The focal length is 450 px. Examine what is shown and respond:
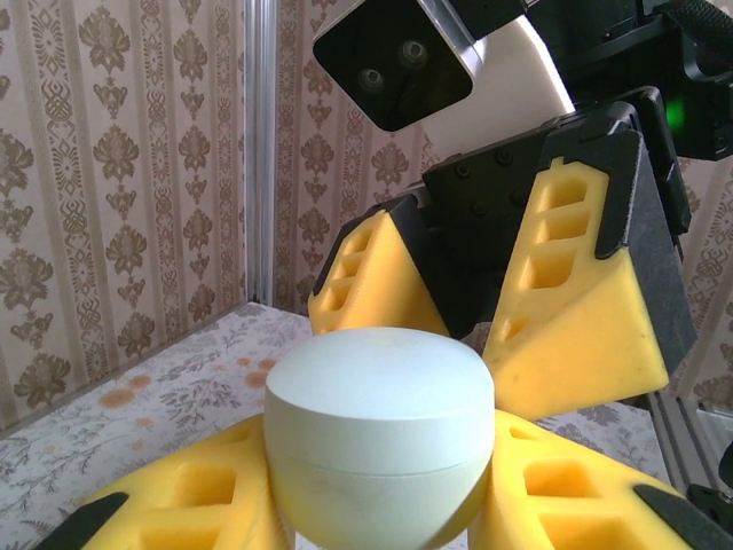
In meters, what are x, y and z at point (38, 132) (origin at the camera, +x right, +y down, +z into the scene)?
(-0.375, -0.162, 0.498)

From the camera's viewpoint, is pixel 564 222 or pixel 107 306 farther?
pixel 107 306

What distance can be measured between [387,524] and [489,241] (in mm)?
121

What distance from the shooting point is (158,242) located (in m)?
0.688

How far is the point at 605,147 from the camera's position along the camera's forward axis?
0.107 metres

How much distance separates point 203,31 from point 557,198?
73.7cm

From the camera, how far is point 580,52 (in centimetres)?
18.0

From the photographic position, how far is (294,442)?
63mm

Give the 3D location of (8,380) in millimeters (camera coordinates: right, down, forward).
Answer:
(-429, 125, 524)

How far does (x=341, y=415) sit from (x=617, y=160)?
8.7 cm

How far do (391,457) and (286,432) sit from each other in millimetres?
16

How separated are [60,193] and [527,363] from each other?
61.4cm

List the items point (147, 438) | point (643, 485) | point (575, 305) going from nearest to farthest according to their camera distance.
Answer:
point (643, 485) → point (575, 305) → point (147, 438)

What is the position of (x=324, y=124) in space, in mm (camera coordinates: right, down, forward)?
(-81, -267, 787)

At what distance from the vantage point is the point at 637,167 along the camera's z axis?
0.097 meters

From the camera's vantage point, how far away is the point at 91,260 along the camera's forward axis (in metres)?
0.591

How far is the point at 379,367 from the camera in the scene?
73mm

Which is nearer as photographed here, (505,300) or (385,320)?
(505,300)

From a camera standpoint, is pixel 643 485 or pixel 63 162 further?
pixel 63 162

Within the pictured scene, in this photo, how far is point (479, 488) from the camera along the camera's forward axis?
66 mm

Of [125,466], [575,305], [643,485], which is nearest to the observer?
[643,485]

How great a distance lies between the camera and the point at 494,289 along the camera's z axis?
0.174m

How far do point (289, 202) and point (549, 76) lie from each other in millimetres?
756
